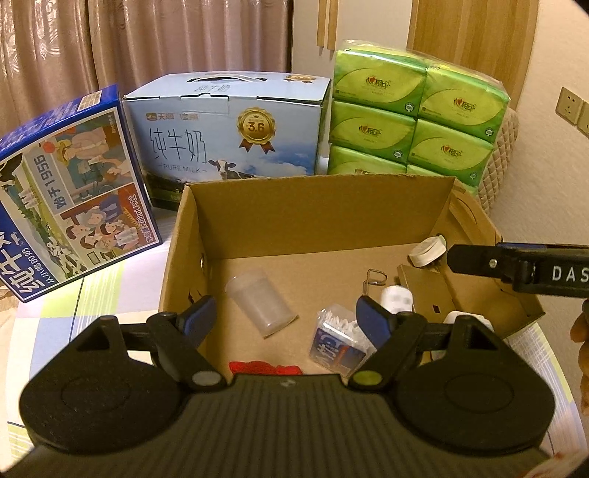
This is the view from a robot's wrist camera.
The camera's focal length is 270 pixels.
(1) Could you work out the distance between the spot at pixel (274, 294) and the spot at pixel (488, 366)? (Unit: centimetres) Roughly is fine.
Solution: Looks like 28 cm.
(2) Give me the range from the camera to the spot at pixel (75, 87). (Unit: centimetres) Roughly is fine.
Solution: Estimated at 83 cm.
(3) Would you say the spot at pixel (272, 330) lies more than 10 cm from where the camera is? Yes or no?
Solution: Yes
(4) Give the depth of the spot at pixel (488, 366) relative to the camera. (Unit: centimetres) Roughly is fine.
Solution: 5 cm from the camera.
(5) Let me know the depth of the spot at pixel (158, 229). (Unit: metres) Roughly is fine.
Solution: Depth: 0.40 m.
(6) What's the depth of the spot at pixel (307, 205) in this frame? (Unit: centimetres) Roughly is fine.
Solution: About 31 cm.
